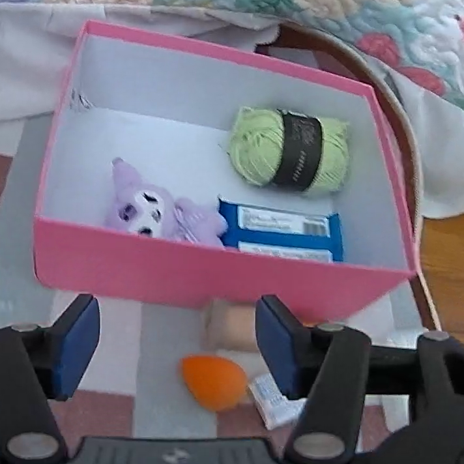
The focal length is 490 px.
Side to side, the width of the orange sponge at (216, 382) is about 0.041 m.
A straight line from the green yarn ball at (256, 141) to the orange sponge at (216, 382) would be 0.215 m long.
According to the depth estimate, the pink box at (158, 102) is 0.480 m from the camera.
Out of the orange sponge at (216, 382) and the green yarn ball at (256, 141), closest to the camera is the orange sponge.
